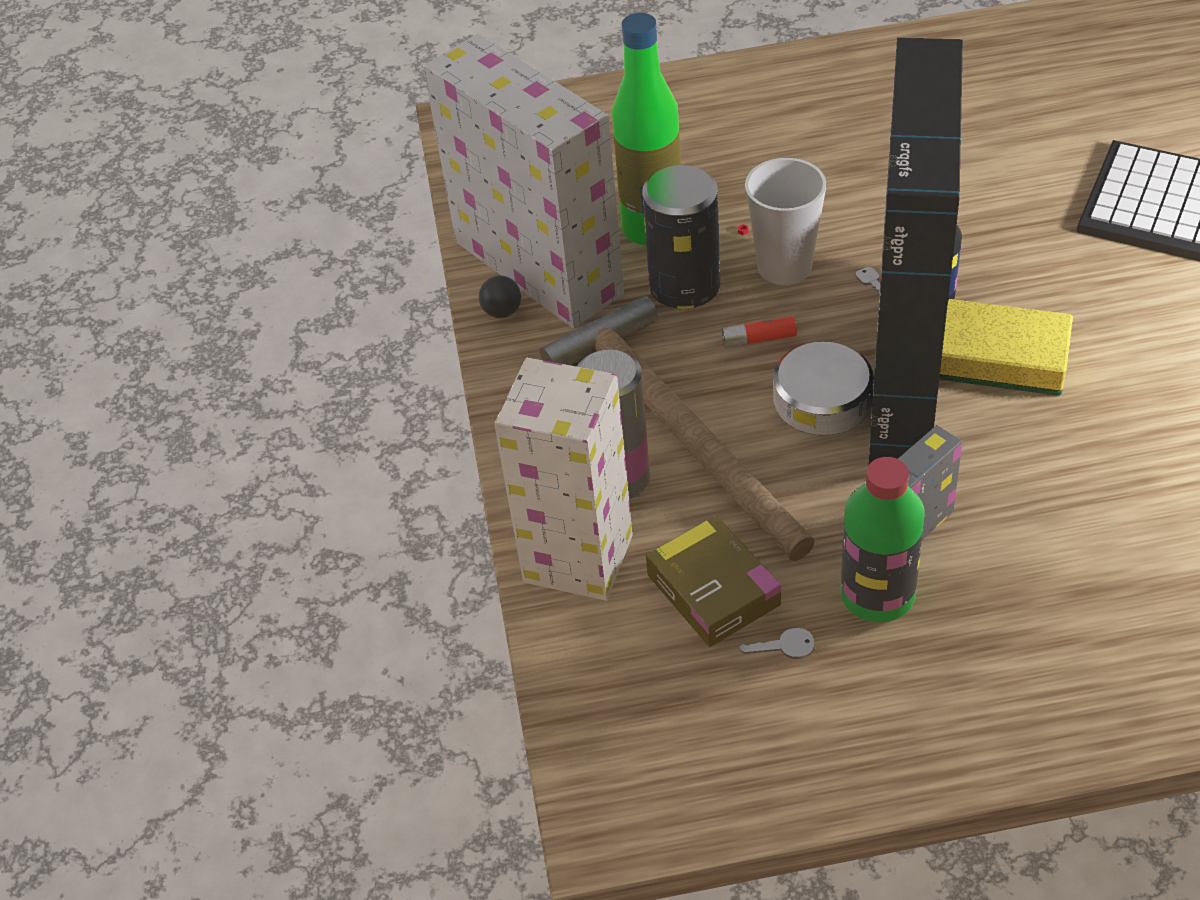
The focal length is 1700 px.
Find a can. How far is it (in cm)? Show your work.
Pixel: (682, 236)
Edge pixels: (679, 165), (684, 309)
Apparent span = √((684 - 679)² + (309 - 165)²) = 144 px
Physical span ≈ 13.2 cm
Depth = focal length × physical span / apparent span = 1700 × 13.2 / 144 = 155.8 cm
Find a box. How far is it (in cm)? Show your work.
Pixel: (917, 241)
Edge pixels: (882, 249), (952, 253)
Apparent span = √((952 - 882)² + (253 - 249)²) = 70 px
Physical span ≈ 5.0 cm
Depth = focal length × physical span / apparent span = 1700 × 5.0 / 70 = 121.4 cm
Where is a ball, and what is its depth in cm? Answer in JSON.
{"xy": [500, 296], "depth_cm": 154.0}
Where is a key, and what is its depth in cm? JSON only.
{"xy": [869, 277], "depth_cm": 156.3}
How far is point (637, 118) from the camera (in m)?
1.510
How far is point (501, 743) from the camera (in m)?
2.072
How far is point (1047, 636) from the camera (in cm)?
129.6
